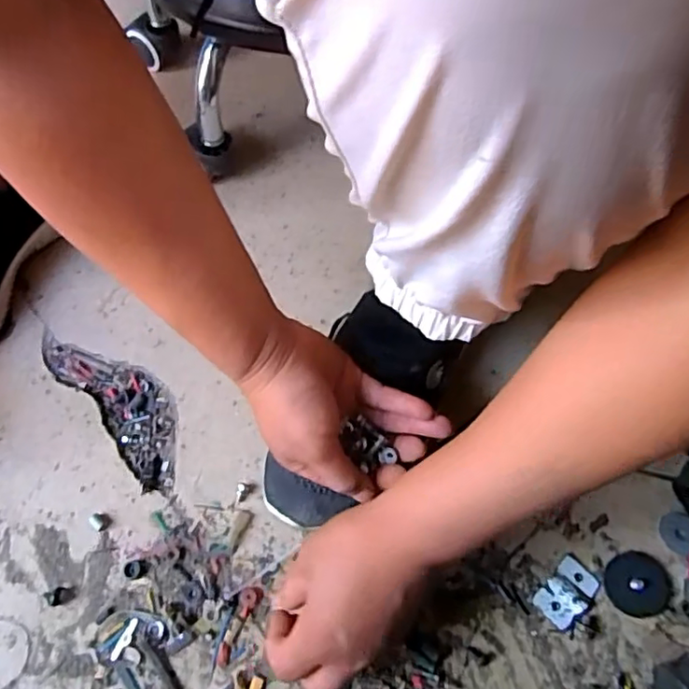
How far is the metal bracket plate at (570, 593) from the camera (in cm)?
41.2
